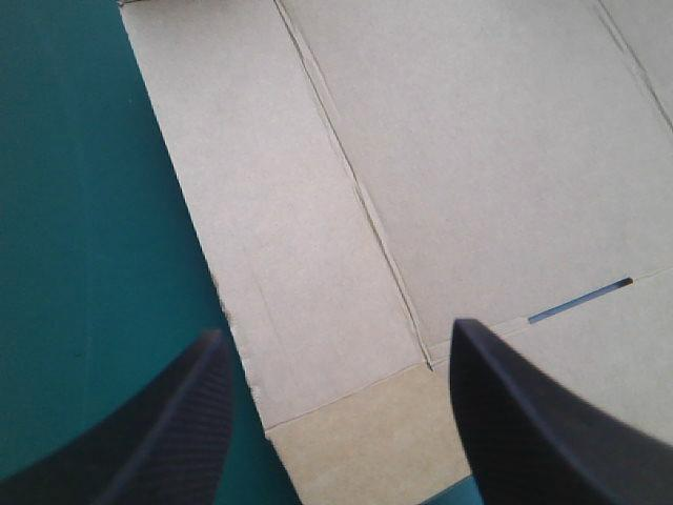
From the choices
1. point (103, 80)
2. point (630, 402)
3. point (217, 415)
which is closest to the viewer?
point (217, 415)

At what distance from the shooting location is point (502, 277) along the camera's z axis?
301mm

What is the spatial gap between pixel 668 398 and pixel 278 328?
0.21 metres

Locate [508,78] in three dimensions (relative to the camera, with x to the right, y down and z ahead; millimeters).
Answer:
(114, -97, 340)

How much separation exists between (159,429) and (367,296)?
0.771ft

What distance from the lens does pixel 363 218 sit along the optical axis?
1.064ft

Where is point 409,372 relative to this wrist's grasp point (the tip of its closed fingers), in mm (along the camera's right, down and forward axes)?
(42, 50, 172)

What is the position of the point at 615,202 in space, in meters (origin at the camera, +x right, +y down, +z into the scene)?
(0.165, -0.014, 0.305)

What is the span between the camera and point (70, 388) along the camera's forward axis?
31.9 cm

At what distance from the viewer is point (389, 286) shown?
309 millimetres

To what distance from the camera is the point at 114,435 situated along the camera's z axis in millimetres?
78

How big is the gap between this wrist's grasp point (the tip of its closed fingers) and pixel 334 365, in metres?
0.18

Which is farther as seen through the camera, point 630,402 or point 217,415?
point 630,402

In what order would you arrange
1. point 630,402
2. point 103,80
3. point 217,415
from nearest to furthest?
point 217,415
point 630,402
point 103,80

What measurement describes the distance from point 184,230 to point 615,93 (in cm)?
28.6

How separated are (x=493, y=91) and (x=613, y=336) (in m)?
0.16

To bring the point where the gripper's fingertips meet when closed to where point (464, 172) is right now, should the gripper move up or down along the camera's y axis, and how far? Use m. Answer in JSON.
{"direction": "up", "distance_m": 0.066}

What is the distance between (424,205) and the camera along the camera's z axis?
321 millimetres

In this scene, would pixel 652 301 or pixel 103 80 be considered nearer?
pixel 652 301

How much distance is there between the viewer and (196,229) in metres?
0.33

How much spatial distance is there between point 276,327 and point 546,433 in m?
0.25

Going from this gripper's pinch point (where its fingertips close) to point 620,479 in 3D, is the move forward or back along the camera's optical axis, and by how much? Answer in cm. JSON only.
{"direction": "back", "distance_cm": 6.0}

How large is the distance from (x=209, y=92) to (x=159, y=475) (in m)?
0.32

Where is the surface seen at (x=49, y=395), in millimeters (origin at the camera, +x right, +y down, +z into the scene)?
(-172, 103, 320)

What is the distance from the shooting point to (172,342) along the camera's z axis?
318 mm

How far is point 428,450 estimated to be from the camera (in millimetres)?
276

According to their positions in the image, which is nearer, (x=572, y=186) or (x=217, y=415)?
(x=217, y=415)
